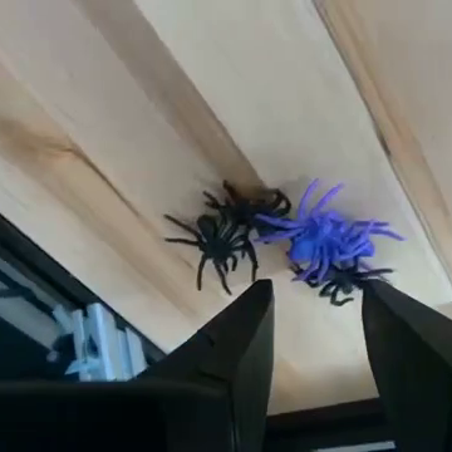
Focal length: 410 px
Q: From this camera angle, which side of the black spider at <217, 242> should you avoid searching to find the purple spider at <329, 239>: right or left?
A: Left
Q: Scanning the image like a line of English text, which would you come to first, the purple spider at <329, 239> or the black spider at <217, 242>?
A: The black spider
